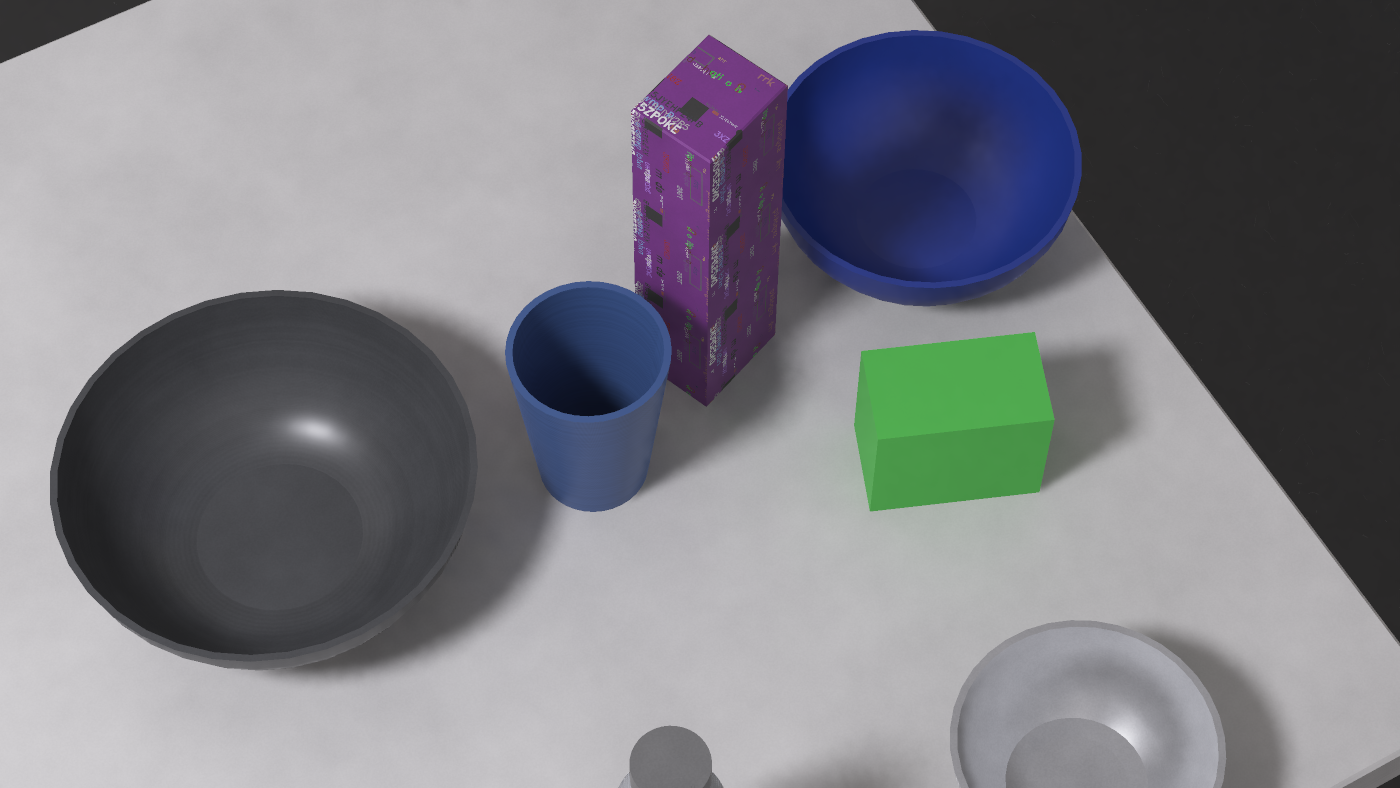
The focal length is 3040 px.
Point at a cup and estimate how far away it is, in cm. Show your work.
Location: (590, 374)
Endpoints: (522, 417), (668, 371)
Apparent span = sqrt((668 - 522)**2 + (417 - 371)**2) = 153 px
Physical span ~ 6.2 cm
Distance from the camera = focal length * physical span / apparent span = 3040 * 6.2 / 153 = 123.2 cm
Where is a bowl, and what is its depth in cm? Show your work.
Location: (264, 479)
Endpoints: (73, 402), (452, 553)
Apparent span = sqrt((452 - 73)**2 + (553 - 402)**2) = 408 px
Physical span ~ 17.5 cm
Distance from the camera = focal length * physical span / apparent span = 3040 * 17.5 / 408 = 130.4 cm
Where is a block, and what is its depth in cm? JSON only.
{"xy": [952, 421], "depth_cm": 125.9}
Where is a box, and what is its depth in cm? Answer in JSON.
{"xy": [710, 211], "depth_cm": 120.4}
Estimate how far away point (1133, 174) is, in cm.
242.1
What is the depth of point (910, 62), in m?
1.385
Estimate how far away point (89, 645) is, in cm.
127.2
